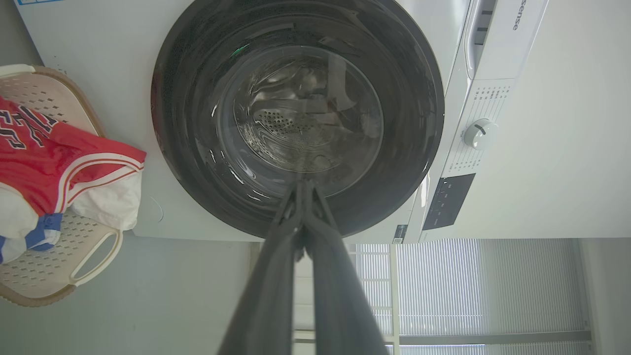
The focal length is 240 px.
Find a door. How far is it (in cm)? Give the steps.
Position in the image: (196, 74)
Edges: (153, 118), (443, 118)
Apparent size = 443 - 153 = 290 px
True size ≈ 48.8 cm
Distance from the camera = focal length * true size / apparent size = 240 * 48.8 / 290 = 40.4 cm
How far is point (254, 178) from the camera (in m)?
0.527
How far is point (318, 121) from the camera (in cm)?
48.2
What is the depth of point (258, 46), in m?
0.375
